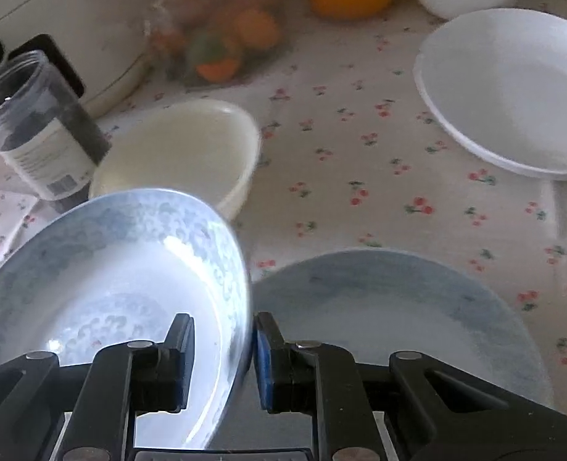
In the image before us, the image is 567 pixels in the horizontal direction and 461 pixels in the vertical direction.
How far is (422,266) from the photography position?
22.0 cm

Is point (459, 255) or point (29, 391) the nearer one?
point (29, 391)

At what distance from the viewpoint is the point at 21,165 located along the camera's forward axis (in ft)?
0.940

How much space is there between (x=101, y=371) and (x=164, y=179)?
0.251 m

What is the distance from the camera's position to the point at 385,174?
293 millimetres

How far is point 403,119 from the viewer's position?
1.037 feet

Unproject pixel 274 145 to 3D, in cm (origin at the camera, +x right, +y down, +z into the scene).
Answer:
(-0.6, -6.1, 32.8)

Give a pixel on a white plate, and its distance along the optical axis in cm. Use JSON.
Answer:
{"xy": [529, 90], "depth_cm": 30.3}

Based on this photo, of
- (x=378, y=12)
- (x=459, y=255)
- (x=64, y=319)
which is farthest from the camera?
(x=378, y=12)

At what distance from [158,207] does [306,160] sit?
0.150m

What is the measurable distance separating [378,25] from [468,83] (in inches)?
4.37

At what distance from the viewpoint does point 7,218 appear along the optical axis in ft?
1.204

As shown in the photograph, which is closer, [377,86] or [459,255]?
[459,255]

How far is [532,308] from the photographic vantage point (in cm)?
22.0

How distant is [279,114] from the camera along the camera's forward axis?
344mm

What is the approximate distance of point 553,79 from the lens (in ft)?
0.995

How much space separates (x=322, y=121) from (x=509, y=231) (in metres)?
0.157

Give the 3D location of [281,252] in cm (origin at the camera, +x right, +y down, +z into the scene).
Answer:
(-0.1, 1.3, 27.8)
